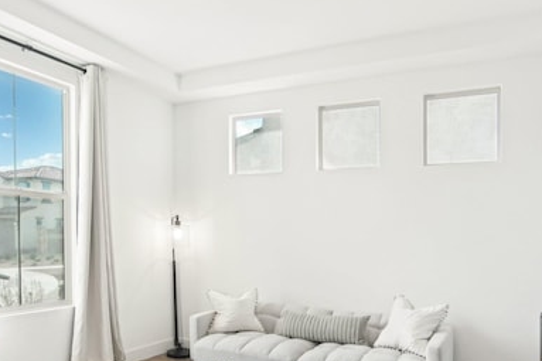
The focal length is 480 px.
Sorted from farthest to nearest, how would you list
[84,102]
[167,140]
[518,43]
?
[167,140]
[84,102]
[518,43]

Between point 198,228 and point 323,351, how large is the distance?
2.06 meters

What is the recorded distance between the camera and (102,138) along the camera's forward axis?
425 centimetres

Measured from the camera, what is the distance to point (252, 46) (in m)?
4.17

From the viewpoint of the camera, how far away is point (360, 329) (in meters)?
3.71

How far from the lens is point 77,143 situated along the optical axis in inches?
167

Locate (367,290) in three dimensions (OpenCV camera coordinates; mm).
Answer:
(841, 967, 4104)

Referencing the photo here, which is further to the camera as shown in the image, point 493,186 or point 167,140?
point 167,140

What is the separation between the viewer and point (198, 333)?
404 centimetres

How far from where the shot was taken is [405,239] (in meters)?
3.99

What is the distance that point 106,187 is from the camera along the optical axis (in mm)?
4253

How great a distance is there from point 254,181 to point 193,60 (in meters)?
1.25

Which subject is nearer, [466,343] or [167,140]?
[466,343]

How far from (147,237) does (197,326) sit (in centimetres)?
120

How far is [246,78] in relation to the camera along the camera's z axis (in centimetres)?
450

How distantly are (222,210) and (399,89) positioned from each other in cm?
205

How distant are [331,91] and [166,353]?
3075 mm

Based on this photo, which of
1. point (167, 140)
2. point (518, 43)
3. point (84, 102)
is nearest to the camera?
point (518, 43)

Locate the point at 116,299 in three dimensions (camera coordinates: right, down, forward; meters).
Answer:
(-1.40, 1.09, 4.31)

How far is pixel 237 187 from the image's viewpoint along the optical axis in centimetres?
485

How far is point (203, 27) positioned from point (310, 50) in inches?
37.4

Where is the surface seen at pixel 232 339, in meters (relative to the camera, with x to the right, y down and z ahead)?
(-0.32, 1.31, 3.87)
